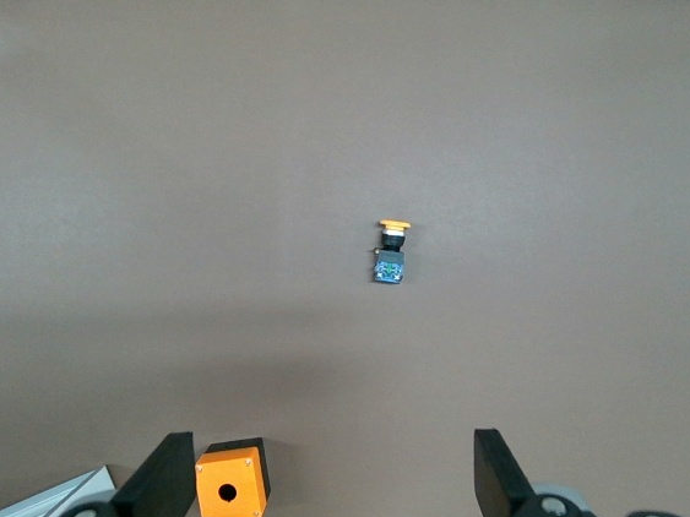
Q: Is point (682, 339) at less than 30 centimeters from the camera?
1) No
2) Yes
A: 1
